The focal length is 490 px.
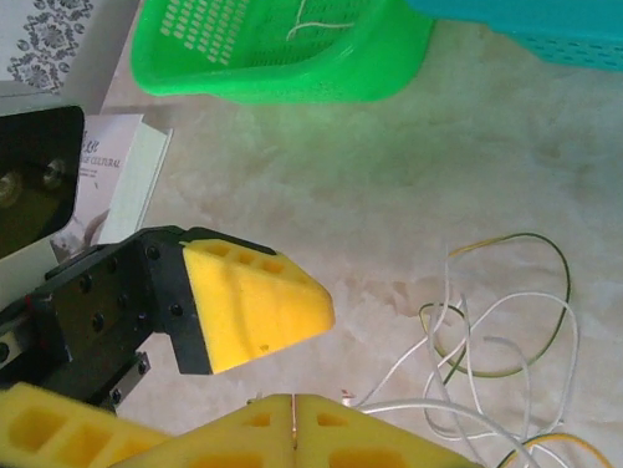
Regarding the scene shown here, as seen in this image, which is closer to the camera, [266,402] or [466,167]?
[266,402]

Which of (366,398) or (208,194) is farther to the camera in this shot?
(208,194)

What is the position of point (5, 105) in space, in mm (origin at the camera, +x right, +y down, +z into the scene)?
(-76, -32, 118)

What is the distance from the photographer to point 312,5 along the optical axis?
42.6 centimetres

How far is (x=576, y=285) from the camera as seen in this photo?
0.25 m

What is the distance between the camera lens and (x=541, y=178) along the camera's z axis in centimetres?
27.7

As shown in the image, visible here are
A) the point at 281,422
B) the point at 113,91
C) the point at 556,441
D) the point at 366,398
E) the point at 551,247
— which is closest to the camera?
the point at 281,422

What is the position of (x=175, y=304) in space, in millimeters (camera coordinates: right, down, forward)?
(-56, 29, 198)

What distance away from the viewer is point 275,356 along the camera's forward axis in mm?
353

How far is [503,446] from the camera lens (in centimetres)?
25.2

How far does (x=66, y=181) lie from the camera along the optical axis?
148mm

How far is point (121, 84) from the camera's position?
626 millimetres

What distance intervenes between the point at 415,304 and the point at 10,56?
61.0 cm

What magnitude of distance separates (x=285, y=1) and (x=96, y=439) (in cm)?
43.5

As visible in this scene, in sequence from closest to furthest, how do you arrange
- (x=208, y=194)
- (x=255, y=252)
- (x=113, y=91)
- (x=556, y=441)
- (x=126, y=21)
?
(x=255, y=252) < (x=556, y=441) < (x=208, y=194) < (x=113, y=91) < (x=126, y=21)

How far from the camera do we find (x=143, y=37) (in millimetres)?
410

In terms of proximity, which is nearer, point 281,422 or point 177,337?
point 281,422

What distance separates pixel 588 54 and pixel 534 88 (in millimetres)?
46

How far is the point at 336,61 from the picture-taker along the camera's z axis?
0.26m

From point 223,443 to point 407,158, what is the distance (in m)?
0.29

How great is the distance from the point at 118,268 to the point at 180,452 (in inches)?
4.93

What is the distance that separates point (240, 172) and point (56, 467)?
0.35 metres

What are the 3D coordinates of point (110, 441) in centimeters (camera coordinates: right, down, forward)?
(-4.3, 4.4, 10.1)
